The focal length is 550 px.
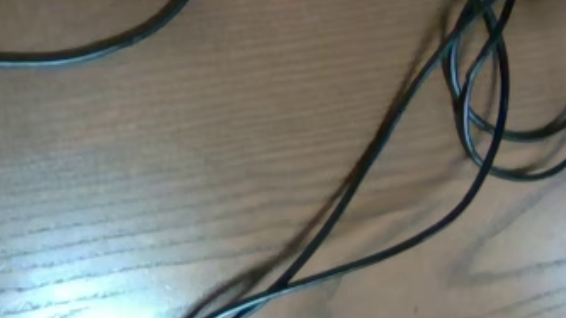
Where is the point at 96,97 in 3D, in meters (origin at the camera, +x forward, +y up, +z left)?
(0.233, 0.027, 0.082)

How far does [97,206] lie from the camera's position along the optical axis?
0.24 m

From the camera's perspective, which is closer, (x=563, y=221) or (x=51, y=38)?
(x=51, y=38)

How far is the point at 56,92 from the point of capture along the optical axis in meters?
0.23

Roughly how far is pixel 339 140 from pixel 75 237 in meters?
0.14

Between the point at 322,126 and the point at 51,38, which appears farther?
the point at 322,126

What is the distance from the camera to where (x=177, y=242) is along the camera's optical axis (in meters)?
0.26

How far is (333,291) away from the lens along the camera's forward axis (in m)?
0.31

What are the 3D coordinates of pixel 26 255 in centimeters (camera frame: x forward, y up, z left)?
(22.6, -4.2, 11.2)

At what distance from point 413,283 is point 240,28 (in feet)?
0.58

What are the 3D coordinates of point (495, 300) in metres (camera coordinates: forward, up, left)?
(0.364, -0.088, -0.129)

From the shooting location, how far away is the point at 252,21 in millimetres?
264

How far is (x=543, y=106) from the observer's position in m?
0.36

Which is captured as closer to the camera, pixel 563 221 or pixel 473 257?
pixel 473 257

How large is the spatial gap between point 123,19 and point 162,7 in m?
0.02

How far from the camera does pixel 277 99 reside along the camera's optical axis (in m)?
0.28

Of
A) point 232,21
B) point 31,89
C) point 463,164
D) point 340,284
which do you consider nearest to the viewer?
point 31,89

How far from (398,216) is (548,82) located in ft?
0.42

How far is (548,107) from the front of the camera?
14.25 inches

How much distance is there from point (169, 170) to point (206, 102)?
36mm

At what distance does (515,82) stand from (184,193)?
0.689 feet

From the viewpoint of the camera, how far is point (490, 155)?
0.34 metres

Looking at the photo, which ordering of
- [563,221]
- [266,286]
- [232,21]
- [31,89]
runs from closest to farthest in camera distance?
[31,89] → [232,21] → [266,286] → [563,221]
